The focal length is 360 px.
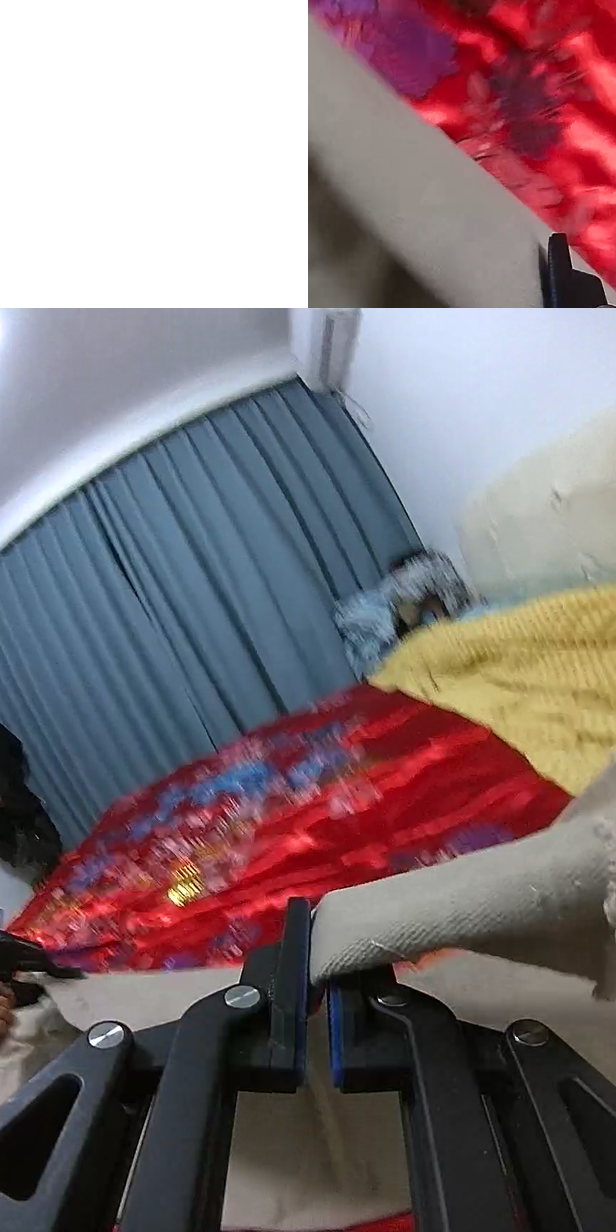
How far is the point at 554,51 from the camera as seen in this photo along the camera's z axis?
0.710 feet

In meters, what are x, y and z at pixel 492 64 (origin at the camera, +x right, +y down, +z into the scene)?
(0.016, -0.049, 0.195)

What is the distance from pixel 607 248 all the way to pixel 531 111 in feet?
0.337

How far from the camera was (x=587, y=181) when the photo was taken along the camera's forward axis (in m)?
0.217

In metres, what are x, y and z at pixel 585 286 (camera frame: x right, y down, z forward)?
(0.030, 0.034, 0.084)

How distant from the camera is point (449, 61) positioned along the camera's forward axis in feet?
0.594

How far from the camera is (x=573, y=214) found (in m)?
0.205

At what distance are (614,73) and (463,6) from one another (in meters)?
0.130

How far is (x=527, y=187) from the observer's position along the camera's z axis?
0.629 ft

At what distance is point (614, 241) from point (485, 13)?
166mm

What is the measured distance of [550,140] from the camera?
208 mm

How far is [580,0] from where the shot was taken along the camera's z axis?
0.220m

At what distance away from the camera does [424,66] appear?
0.568 ft

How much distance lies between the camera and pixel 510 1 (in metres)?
0.191

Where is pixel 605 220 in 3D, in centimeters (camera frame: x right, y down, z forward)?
(9.3, 4.4, 21.9)
